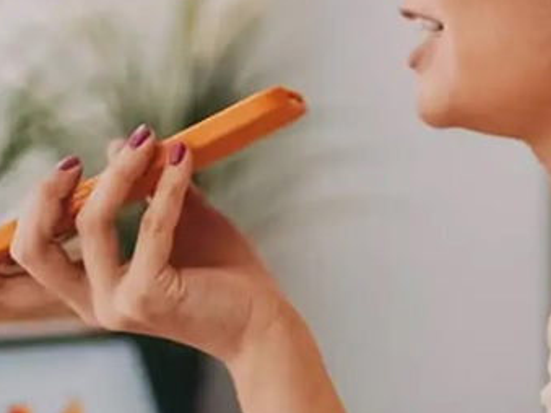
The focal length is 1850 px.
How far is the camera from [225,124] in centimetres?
98

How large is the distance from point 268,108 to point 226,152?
5cm

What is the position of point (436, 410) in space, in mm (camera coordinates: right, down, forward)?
(167, 211, 1922)

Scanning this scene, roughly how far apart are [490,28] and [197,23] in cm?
94

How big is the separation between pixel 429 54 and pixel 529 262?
944 millimetres

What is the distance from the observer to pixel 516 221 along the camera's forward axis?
6.24ft

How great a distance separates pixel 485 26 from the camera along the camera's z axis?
3.13ft

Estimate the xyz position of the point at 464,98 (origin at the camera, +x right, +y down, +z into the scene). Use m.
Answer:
(0.10, -0.06, 0.97)

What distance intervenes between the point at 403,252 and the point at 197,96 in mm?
278

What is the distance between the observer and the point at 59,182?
0.99 m

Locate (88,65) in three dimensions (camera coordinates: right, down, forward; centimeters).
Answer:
(-19, -14, 188)

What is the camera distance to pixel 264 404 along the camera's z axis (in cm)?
107

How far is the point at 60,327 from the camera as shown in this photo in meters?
1.67

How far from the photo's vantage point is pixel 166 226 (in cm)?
101

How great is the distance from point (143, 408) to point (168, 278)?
0.46 m

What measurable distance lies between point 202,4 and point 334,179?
0.22 meters

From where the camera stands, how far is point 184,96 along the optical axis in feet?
6.00

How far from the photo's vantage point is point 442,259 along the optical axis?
6.26 ft
